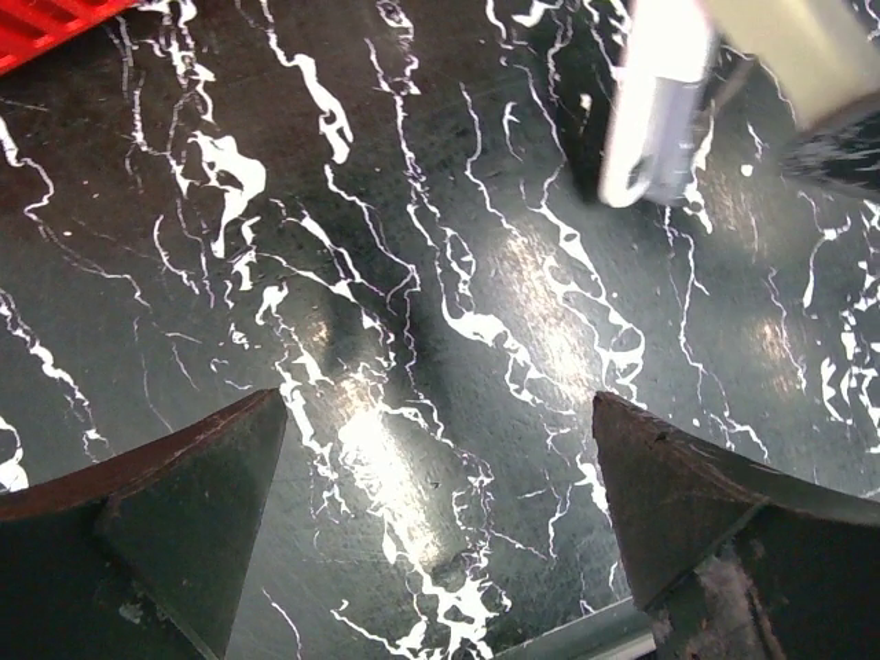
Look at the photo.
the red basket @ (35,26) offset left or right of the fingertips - 16.5 centimetres left.
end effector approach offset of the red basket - 15.3 centimetres.
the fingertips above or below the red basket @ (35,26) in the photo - Below.
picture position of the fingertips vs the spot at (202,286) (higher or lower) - Lower.
